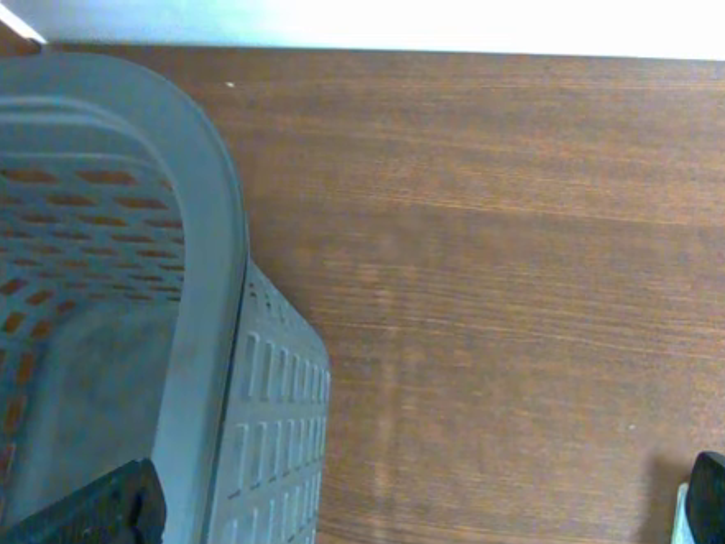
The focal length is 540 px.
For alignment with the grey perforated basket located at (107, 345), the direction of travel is left.
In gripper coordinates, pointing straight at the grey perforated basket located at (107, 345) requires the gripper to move down.
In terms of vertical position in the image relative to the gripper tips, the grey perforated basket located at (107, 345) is further up.
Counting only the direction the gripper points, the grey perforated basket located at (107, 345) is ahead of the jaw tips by 30 cm.
